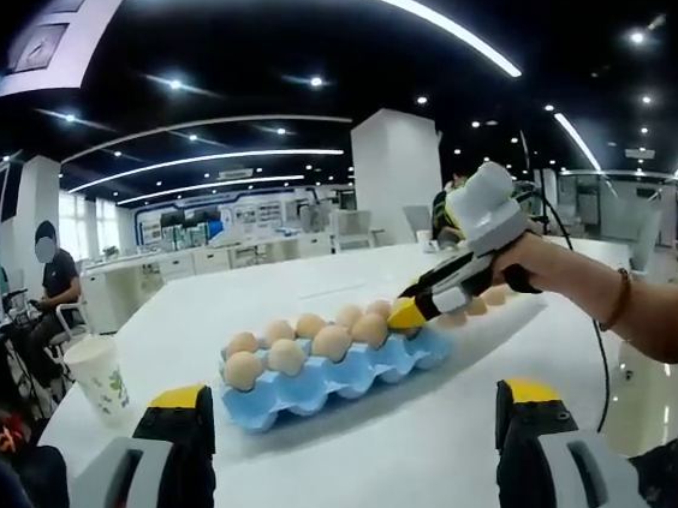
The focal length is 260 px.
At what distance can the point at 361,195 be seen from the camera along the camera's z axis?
4.40 metres

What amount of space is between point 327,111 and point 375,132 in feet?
2.97

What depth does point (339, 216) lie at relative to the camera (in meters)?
3.37

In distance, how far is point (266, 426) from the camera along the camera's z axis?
168mm

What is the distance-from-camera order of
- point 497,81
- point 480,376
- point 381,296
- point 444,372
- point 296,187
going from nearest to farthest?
point 480,376
point 444,372
point 381,296
point 497,81
point 296,187

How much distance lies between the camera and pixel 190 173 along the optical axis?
5.24 metres

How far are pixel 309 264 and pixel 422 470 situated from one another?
2.970 ft

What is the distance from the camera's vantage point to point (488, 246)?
205mm

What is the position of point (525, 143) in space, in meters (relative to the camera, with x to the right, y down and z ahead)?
(1.624, -1.009, 1.642)

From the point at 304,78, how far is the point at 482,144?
414.1 centimetres

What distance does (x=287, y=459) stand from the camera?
14.5 centimetres

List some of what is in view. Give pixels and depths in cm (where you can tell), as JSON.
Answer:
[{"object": "paper cup", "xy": [100, 378]}, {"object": "white table", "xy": [351, 468], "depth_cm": 13.3}, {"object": "seated person", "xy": [53, 291]}]

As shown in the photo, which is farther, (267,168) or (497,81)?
(267,168)

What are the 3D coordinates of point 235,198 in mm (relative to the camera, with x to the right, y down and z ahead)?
(-2473, -1331, 5624)

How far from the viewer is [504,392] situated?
0.263ft

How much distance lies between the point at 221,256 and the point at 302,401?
2.64m

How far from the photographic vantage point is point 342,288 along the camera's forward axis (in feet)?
2.05

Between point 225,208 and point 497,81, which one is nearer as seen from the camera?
point 497,81
